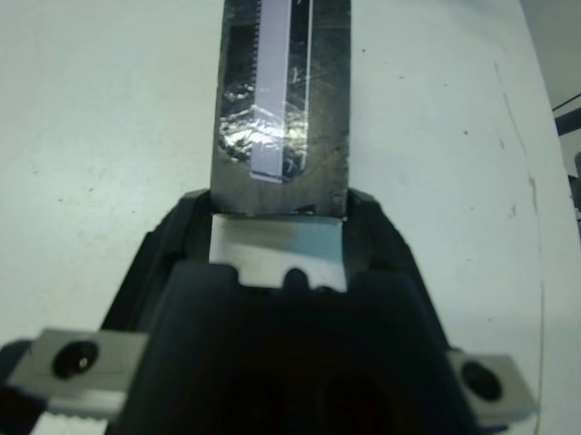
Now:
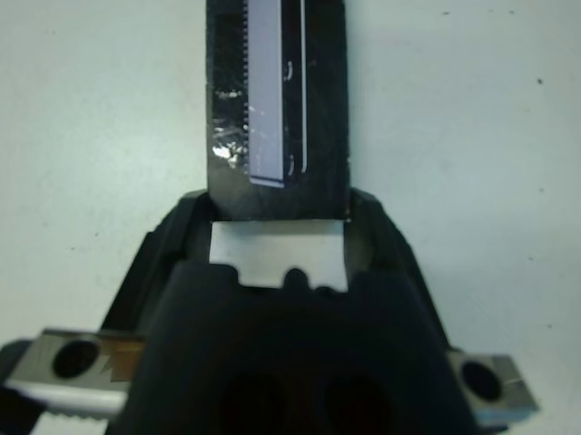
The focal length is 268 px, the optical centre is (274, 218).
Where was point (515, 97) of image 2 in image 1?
[442, 138]
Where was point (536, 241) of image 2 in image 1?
[461, 239]
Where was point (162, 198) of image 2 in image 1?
[166, 162]
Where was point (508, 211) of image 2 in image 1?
[440, 214]
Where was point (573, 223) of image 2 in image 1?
[488, 231]
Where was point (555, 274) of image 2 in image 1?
[477, 267]
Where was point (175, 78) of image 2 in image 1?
[197, 77]
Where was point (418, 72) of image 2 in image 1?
[377, 109]
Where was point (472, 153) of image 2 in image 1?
[413, 169]
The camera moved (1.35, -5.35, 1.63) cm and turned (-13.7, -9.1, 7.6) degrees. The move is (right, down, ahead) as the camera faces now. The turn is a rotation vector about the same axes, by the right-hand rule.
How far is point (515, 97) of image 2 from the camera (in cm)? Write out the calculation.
Same point in image 1: (442, 138)
Lens distortion: small
Corrected for the turn = (442, 138) rotated by (13.7, 9.1, -7.6) degrees = (516, 12)
Disparity in y = 12 - 97 = -85 px
Pixels from centre = 12 - 218 = -206 px
Depth = (focal length * move down - pixels from centre * move ahead) / disparity = (268 * (-5.35) - (-206) * 1.63) / (-85) = (-1433.8 - (-335.78)) / (-85) = -1098.02 / (-85) = 12.9 cm
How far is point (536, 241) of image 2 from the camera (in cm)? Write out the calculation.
Same point in image 1: (461, 239)
Lens distortion: small
Corrected for the turn = (461, 239) rotated by (13.7, 9.1, -7.6) degrees = (535, 140)
Disparity in y = 140 - 241 = -101 px
Pixels from centre = 140 - 218 = -78 px
Depth = (focal length * move down - pixels from centre * move ahead) / disparity = (268 * (-5.35) - (-78) * 1.63) / (-101) = (-1433.8 - (-127.14)) / (-101) = -1306.66 / (-101) = 12.9 cm
